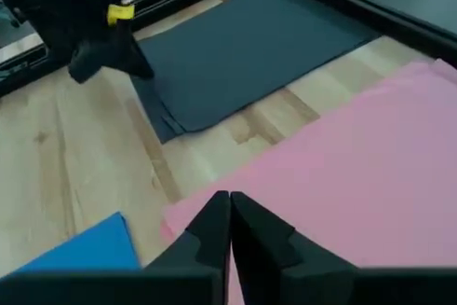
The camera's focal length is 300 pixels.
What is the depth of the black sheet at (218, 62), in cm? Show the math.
True size ≈ 29.3 cm
Edge pixels: (141, 101), (329, 8)
Apparent size = √((329 - 141)² + (101 - 8)²) = 210 px
Depth = focal length · true size / apparent size = 300 · 29.3 / 210 = 41.9 cm
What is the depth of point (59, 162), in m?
0.364
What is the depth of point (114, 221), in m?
0.293
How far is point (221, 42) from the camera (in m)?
0.434
